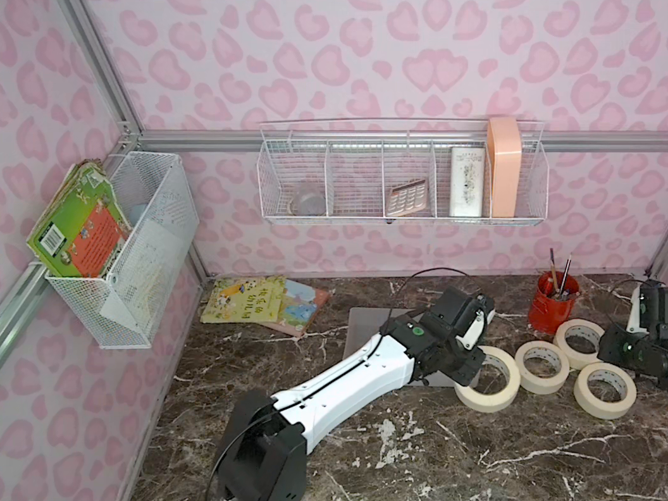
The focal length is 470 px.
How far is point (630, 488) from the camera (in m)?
0.878
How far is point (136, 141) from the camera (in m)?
0.942
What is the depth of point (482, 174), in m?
0.946
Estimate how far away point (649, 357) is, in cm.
61.9
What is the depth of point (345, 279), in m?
1.238
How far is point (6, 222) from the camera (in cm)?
67.6
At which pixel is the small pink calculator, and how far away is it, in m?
(403, 198), 0.968 m
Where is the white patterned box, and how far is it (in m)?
(466, 164), 0.939 m
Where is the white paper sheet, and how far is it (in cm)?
(148, 253), 87.8 cm
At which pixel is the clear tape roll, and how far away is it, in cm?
(309, 198), 95.1 cm
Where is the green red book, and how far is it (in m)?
(80, 229), 0.733 m
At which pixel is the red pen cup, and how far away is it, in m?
(553, 296), 1.029 m
